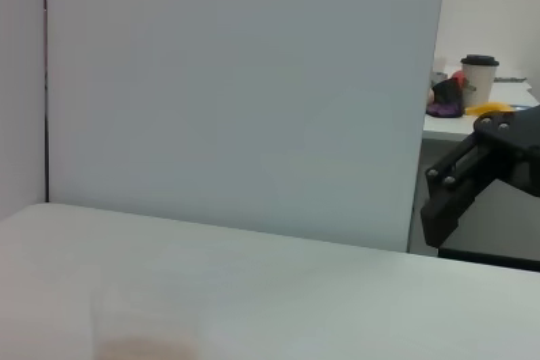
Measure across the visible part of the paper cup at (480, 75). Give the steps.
True span ≈ 11.5 cm
Opposite edges: (480, 55), (480, 103)
Apparent span = 103 − 55 = 48 px
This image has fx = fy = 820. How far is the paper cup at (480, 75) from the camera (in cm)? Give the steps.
Depth = focal length × true span / apparent span = 820 × 11.5 / 48 = 196.5 cm
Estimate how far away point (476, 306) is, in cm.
71.9
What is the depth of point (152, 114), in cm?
85.3
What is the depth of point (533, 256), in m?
2.53
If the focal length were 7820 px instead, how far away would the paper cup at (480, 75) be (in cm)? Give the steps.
Depth = focal length × true span / apparent span = 7820 × 11.5 / 48 = 1873.5 cm
